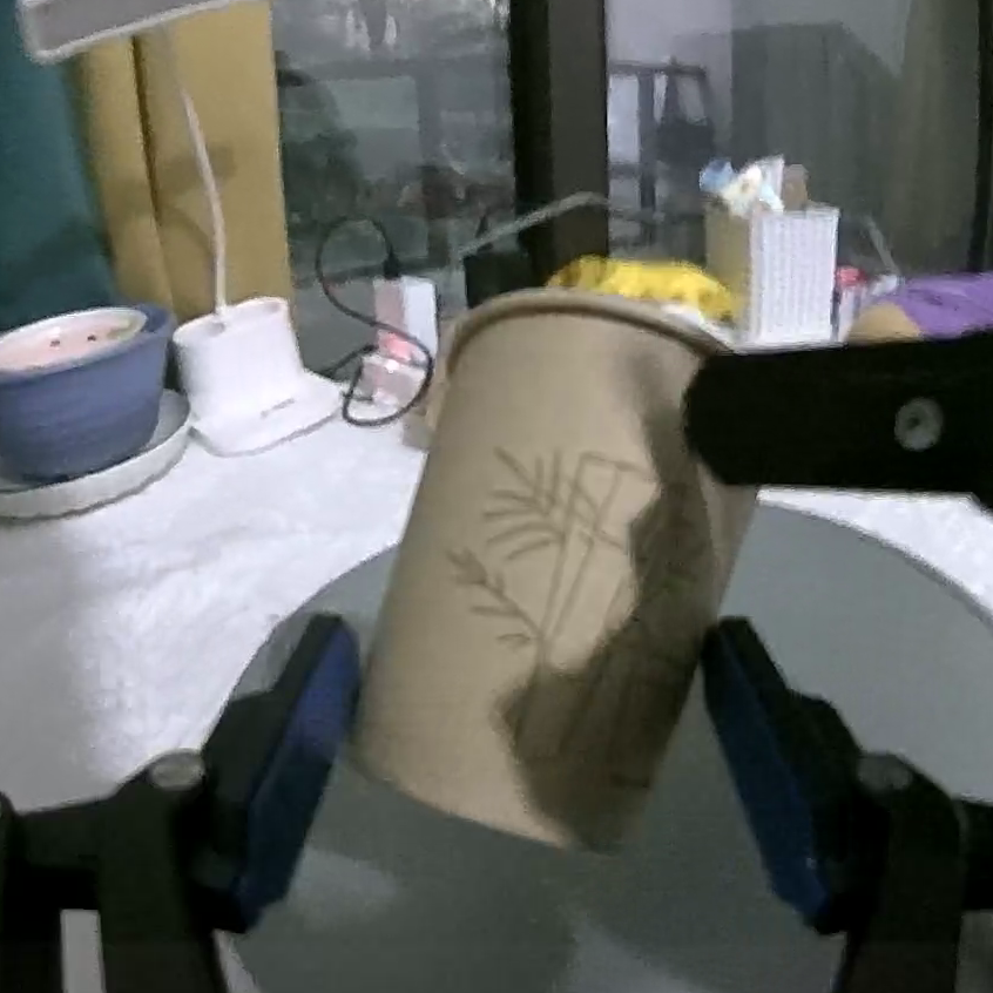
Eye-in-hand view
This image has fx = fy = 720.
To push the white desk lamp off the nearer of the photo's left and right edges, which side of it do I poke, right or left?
right
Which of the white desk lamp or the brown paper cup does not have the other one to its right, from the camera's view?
the brown paper cup
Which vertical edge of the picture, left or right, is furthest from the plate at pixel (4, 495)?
right
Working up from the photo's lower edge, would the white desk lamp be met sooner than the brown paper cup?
no
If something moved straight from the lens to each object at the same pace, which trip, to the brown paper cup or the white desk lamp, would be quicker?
the brown paper cup
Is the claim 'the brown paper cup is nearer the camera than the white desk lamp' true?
yes
